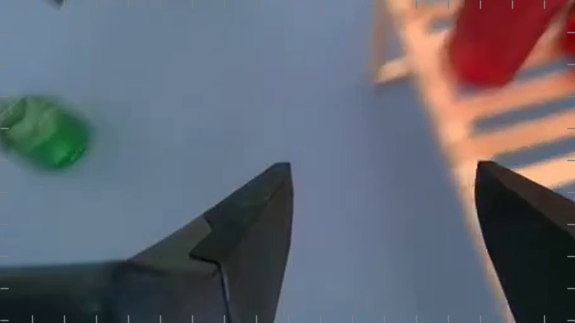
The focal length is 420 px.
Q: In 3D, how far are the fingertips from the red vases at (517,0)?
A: 13.6 cm
